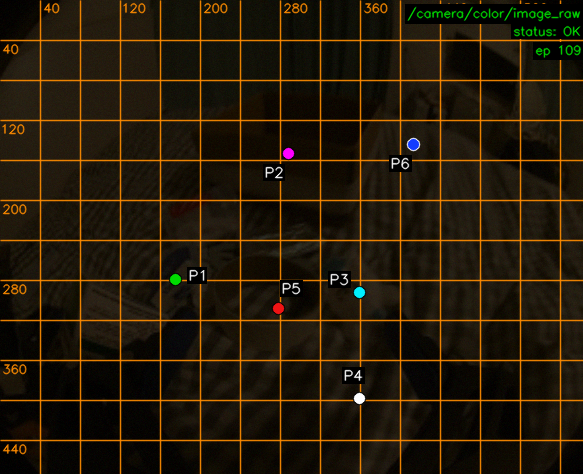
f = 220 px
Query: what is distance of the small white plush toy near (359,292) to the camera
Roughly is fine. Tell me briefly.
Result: Depth: 16 cm.
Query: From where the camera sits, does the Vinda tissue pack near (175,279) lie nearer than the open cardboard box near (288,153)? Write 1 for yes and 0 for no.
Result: 1
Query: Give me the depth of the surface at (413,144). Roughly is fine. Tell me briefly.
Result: Maybe 38 cm.
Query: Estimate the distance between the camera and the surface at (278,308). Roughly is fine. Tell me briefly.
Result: 18 cm.
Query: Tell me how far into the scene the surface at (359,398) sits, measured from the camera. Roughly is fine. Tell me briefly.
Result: About 12 cm from the camera.
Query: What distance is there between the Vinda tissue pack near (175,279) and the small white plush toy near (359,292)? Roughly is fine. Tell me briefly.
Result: About 14 cm apart.
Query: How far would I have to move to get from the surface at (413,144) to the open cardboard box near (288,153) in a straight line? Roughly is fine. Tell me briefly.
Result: approx 33 cm
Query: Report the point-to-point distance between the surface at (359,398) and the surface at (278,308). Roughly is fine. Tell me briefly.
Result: Close to 10 cm.
